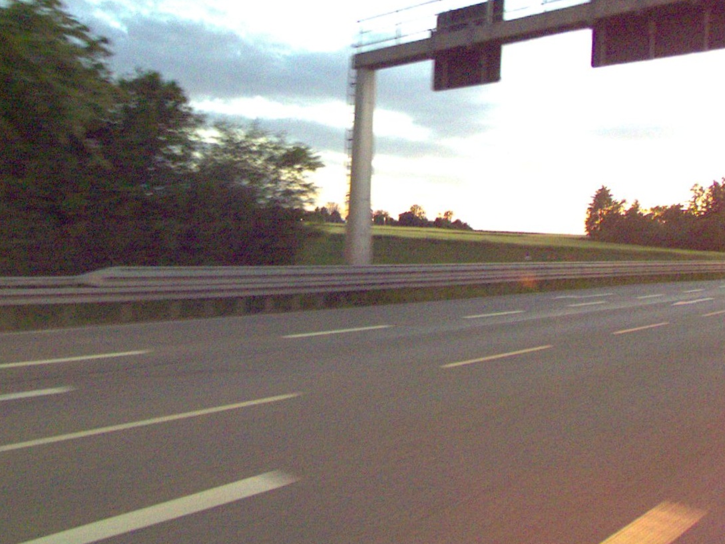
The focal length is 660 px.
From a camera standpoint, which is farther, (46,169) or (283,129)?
(283,129)

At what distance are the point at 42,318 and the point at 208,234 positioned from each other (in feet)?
22.0

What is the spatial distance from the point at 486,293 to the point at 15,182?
17054mm

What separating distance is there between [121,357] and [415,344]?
4663 mm

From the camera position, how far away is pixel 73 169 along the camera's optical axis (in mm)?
17551

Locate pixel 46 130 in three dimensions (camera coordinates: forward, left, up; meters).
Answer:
(15.56, 7.93, 3.43)

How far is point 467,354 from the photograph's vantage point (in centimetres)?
1006

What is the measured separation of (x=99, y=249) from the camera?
17311 millimetres

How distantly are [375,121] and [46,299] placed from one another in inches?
482

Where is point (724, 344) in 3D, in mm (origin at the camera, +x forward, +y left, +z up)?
(12098, -5933, -1145)

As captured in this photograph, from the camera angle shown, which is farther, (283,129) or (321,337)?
(283,129)

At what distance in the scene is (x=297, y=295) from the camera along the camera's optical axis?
18.3 metres

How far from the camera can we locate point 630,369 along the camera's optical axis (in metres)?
9.24

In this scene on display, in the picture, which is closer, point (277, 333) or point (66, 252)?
point (277, 333)

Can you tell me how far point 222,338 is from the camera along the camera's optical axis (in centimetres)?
1103

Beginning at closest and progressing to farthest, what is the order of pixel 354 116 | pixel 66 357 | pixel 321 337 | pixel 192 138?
pixel 66 357 < pixel 321 337 < pixel 192 138 < pixel 354 116

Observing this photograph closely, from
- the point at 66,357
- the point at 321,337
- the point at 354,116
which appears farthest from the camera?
the point at 354,116

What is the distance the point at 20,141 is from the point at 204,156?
5871 millimetres

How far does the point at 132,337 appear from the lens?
1101 centimetres

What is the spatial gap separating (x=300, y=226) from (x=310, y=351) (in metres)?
12.6

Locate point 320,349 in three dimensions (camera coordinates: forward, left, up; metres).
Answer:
(10.11, 0.65, -1.14)

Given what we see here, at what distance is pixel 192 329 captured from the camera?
12489 mm

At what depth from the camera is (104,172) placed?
56.2ft
